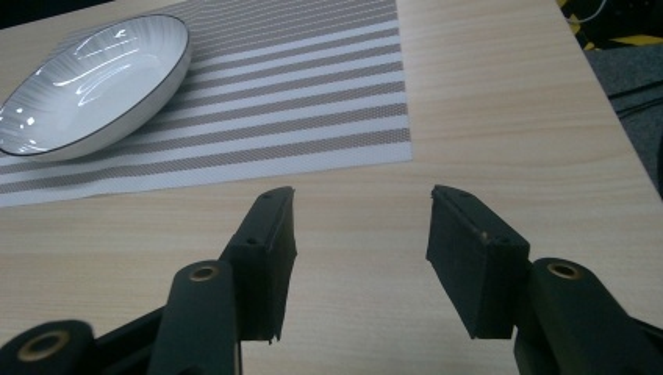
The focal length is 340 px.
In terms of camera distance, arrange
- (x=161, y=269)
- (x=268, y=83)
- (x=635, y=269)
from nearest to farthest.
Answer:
(x=635, y=269), (x=161, y=269), (x=268, y=83)

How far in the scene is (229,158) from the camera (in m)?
0.238

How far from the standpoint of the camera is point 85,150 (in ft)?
0.830

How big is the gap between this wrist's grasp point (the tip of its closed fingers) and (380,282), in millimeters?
64

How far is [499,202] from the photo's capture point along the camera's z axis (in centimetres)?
16.9

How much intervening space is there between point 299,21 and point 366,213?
231 mm

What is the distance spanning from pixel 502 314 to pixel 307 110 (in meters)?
0.200

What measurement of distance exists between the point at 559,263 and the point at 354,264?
0.110 meters

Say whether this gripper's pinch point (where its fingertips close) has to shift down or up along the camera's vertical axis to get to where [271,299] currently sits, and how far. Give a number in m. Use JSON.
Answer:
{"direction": "down", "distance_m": 0.018}

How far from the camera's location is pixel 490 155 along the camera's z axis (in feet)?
0.610

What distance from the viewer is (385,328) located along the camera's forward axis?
14.9 cm

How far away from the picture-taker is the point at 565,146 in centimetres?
17.8

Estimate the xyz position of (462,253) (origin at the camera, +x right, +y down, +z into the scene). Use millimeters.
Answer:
(31, 16, 81)

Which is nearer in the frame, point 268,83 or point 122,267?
point 122,267

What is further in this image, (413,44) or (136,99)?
(136,99)

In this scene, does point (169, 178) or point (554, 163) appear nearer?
point (554, 163)

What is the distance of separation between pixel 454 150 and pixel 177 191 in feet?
0.595

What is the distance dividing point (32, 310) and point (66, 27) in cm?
46.5

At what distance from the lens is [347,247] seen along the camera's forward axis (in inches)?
6.92

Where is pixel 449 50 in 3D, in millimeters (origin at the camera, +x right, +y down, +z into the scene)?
(86, -99, 245)

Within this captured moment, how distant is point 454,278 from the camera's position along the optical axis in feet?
0.281

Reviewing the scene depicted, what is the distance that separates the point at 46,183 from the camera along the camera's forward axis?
277 millimetres

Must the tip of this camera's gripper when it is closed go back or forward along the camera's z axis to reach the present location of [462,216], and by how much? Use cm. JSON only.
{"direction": "back", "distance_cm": 3.0}

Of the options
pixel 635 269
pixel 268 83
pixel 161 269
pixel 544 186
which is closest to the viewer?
pixel 635 269

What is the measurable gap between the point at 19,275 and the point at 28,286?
0.016 m

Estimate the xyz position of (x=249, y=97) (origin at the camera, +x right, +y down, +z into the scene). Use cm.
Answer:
(-6.6, -7.2, 27.4)

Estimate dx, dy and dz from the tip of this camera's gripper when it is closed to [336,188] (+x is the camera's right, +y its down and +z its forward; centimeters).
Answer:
(-0.5, -0.6, 8.7)
